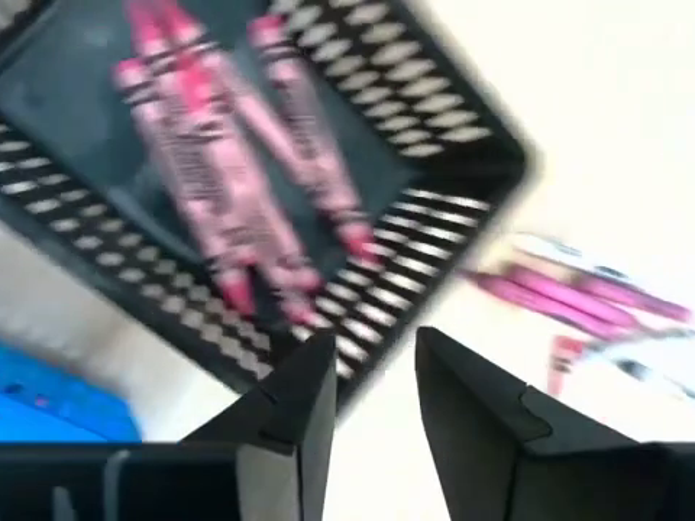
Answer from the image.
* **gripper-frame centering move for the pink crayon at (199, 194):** 0.057 metres to the left, 0.022 metres up
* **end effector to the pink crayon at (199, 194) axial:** 0.060 metres
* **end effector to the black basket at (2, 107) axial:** 0.053 metres
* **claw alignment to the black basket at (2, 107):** 0.112 metres to the left, 0.051 metres up
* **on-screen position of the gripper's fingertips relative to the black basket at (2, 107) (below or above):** below
